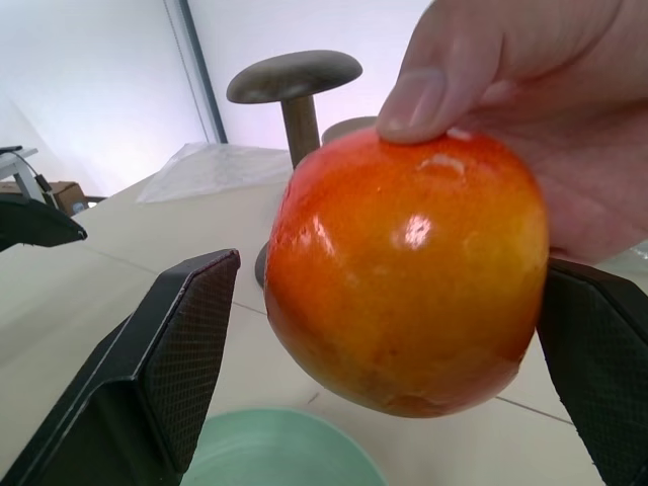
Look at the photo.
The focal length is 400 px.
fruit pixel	<405, 273>
